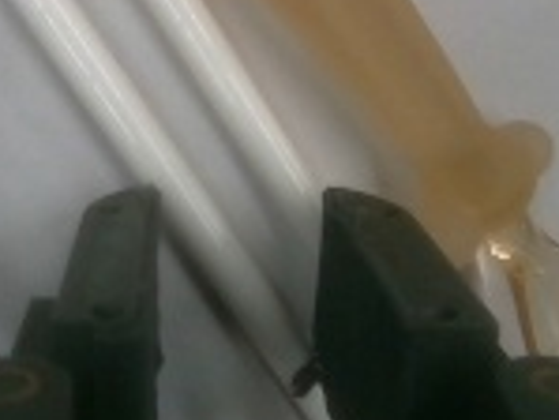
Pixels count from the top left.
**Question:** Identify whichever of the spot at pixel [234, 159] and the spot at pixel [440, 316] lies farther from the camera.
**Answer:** The spot at pixel [234, 159]

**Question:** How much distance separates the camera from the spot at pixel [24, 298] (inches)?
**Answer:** Roughly 4 inches

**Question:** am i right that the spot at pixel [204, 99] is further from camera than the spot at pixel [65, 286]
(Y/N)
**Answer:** Y

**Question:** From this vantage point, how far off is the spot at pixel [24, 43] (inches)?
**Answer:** Roughly 4 inches

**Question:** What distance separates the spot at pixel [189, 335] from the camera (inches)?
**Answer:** Roughly 4 inches

